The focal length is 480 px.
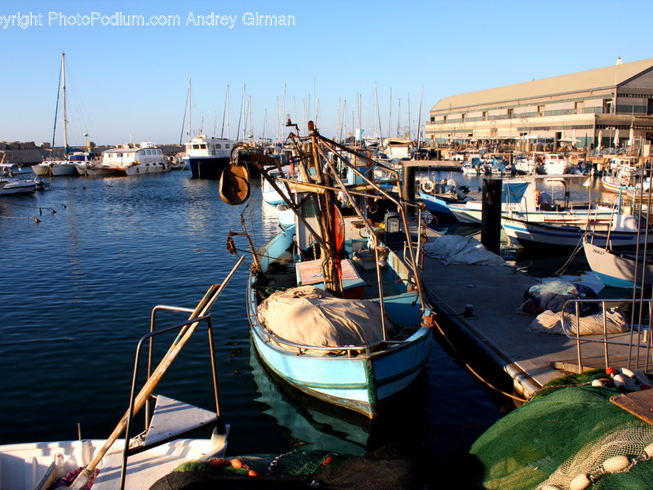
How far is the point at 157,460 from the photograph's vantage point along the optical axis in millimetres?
5694

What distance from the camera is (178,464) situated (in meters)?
5.59

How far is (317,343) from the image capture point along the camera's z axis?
812cm

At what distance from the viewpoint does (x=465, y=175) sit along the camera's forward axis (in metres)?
63.9

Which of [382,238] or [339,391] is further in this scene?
[382,238]

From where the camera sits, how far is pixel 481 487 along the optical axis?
462cm

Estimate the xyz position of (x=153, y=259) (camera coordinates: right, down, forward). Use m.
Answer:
(-7.79, 0.64, 21.77)

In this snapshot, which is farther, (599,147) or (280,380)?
(599,147)

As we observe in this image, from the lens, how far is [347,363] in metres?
7.75

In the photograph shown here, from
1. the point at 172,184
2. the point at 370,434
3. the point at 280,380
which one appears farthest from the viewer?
the point at 172,184

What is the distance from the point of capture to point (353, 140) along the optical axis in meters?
62.7

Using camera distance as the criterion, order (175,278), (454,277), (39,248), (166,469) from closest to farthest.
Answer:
(166,469) → (454,277) → (175,278) → (39,248)

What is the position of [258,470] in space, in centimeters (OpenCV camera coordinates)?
(-69, 229, 489)

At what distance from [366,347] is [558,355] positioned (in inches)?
159

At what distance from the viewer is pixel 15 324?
13.8 m

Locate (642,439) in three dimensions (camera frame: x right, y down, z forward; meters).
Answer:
(2.47, 1.52, 3.66)

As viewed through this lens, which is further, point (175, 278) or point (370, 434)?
point (175, 278)

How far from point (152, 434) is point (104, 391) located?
5752mm

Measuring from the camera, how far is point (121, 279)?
60.2ft

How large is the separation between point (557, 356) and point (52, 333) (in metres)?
12.6

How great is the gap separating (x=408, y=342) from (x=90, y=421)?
19.8 ft

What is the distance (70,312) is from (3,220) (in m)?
23.6

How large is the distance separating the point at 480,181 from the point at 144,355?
50.6 metres
